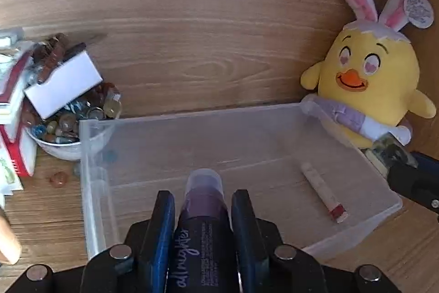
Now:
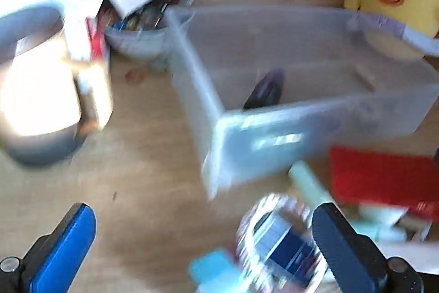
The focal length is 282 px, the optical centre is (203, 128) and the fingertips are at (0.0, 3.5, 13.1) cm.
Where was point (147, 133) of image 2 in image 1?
[67, 253]
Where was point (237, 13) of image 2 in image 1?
[163, 121]
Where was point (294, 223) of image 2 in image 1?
out of view
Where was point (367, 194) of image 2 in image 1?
out of view
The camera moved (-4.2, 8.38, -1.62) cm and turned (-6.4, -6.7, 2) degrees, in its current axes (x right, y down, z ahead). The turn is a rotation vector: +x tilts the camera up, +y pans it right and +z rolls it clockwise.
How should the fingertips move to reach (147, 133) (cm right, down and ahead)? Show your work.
Match in image 1: (67, 253)
Lens distortion: too large to triangulate
Estimated depth ≈ 24.3 cm
Right of the camera = (x − centre x) × depth ÷ focal length = (147 − 203) × 24.3 ÷ 282 = -4.8 cm
Down from the camera = (y − centre y) × depth ÷ focal length = (133 − 128) × 24.3 ÷ 282 = 0.4 cm
From the fingertips = (right, down, depth) − fingertips = (-4.8, 0.4, 24.3) − (0.0, 3.5, 13.1) = (-4.8, -3.1, 11.2) cm
Between the fingers? no
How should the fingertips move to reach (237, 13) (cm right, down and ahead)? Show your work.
Match in image 1: (163, 121)
Lens distortion: too large to triangulate
Estimated depth ≈ 26.8 cm
Right of the camera ≈ 3.5 cm
Down from the camera ≈ -11.7 cm
From the fingertips = (right, down, depth) − fingertips = (3.5, -11.7, 26.8) − (0.0, 3.5, 13.1) = (3.5, -15.2, 13.7) cm
Between the fingers? no
